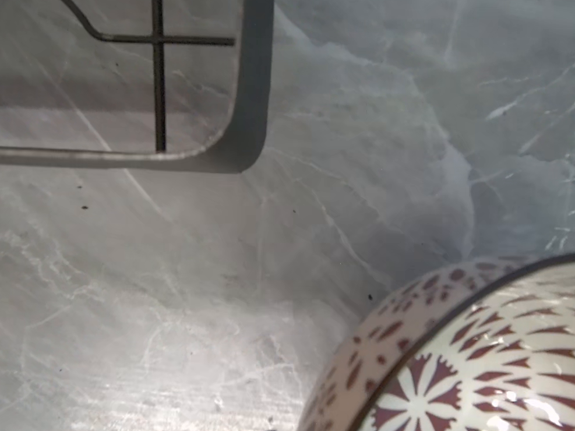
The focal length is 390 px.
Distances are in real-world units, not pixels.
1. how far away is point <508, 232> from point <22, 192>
It comes to 17.9 centimetres.
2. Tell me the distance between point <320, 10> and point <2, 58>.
Straight line: 11.3 centimetres.
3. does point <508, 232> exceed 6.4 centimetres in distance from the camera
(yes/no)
yes
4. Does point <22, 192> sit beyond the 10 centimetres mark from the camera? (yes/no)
yes
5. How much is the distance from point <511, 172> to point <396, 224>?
Best guess: 4.6 centimetres.
